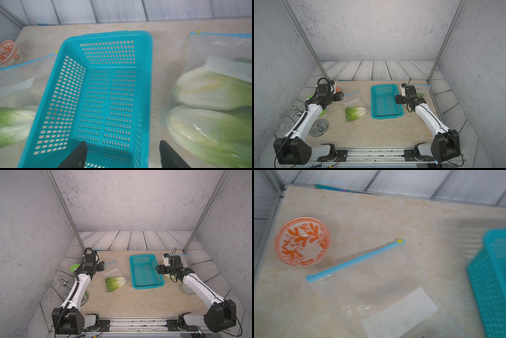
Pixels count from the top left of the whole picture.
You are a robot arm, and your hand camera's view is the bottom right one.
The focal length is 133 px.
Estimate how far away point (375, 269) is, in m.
0.336
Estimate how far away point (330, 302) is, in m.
0.301
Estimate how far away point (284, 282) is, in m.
0.306
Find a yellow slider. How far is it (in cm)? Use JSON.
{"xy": [399, 241], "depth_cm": 36.7}
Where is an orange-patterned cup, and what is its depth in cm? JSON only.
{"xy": [302, 241], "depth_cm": 32.9}
